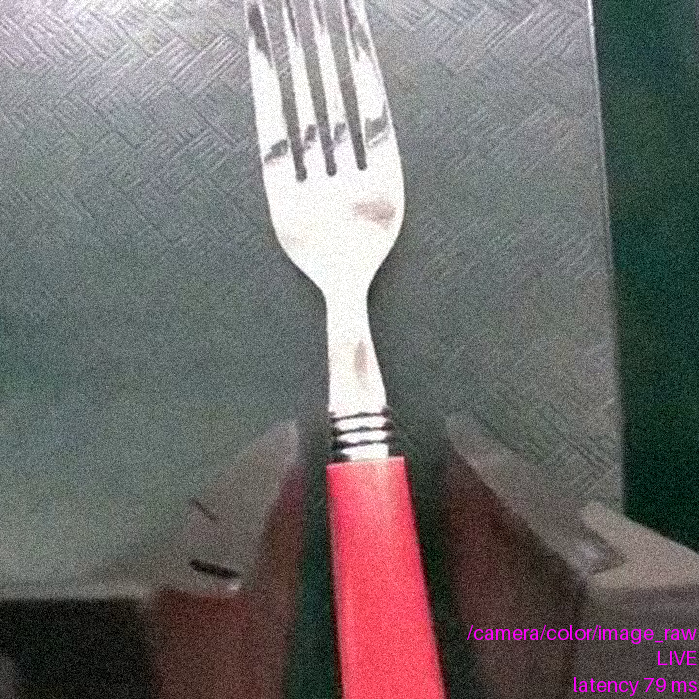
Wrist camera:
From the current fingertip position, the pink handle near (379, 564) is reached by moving 0.2 cm left, 0.9 cm down and 1.6 cm back.
